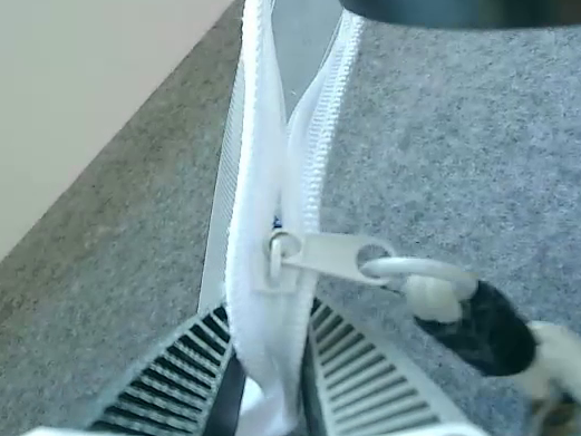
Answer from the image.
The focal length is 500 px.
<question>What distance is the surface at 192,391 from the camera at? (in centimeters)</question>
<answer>9</answer>
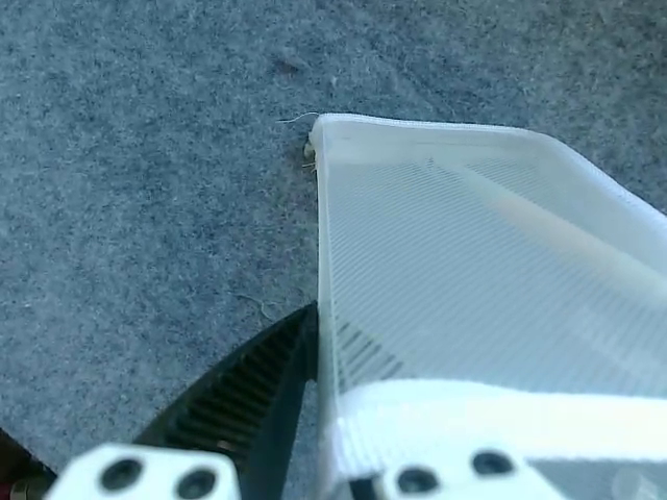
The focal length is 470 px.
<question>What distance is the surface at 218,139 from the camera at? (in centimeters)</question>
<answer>27</answer>
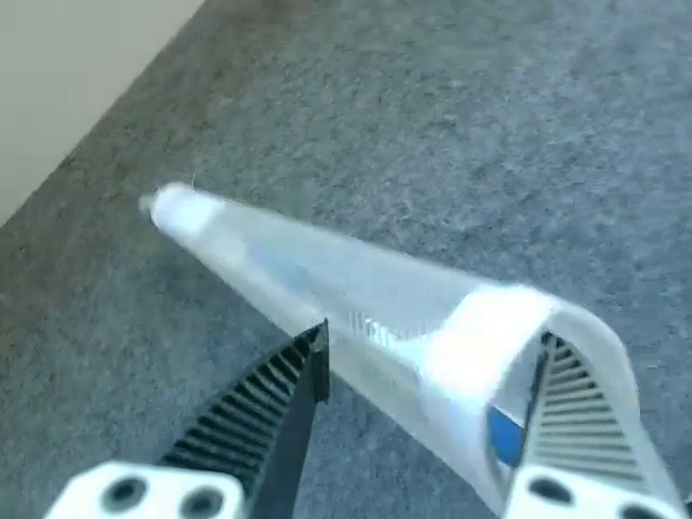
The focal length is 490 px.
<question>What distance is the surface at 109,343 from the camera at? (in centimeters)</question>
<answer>36</answer>
